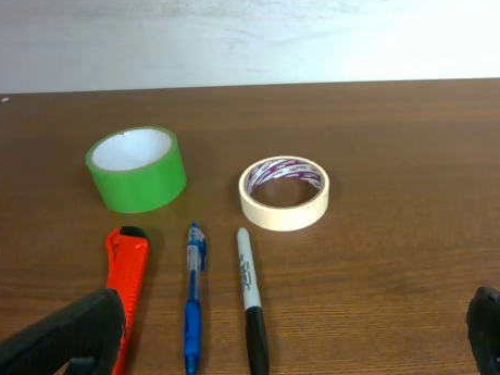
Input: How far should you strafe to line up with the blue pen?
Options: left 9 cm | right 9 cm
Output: left 9 cm
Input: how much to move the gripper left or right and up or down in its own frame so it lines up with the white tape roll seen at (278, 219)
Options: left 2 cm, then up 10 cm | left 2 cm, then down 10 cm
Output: left 2 cm, then down 10 cm
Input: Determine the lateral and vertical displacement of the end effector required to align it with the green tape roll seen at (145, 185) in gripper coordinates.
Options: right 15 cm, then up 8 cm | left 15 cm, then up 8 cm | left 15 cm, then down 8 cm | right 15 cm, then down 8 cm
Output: left 15 cm, then down 8 cm
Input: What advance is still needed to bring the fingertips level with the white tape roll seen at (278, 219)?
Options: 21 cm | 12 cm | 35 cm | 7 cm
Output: 21 cm
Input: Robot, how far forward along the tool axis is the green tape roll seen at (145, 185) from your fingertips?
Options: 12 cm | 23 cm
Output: 23 cm
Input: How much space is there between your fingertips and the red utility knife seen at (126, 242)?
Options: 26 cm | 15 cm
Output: 26 cm
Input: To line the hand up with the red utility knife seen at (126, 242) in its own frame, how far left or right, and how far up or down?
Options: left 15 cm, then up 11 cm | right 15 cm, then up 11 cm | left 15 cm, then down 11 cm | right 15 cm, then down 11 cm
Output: left 15 cm, then down 11 cm
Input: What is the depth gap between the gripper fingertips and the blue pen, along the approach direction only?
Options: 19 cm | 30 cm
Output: 19 cm
